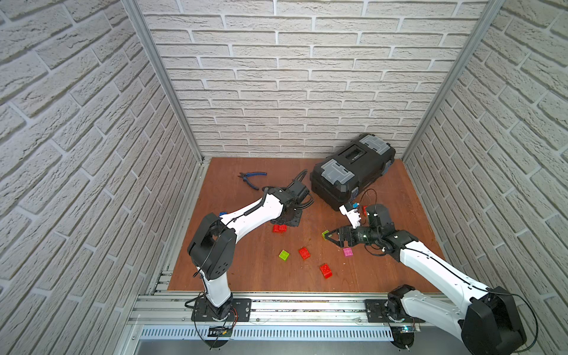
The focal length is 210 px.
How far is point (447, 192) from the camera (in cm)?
92.5
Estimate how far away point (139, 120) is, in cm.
76.8
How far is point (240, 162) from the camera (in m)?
1.218
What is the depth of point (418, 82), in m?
0.932
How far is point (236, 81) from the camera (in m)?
0.931
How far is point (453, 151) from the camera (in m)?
0.898
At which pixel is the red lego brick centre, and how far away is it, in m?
(304, 252), 0.878 m
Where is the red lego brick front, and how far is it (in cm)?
(326, 271), 83.2 cm
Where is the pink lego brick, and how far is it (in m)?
(347, 251), 0.881 m
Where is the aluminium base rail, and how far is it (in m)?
(276, 318), 0.748 m
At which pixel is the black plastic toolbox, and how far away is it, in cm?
(335, 181), 90.5 cm
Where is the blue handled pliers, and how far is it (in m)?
(245, 176), 1.125 m
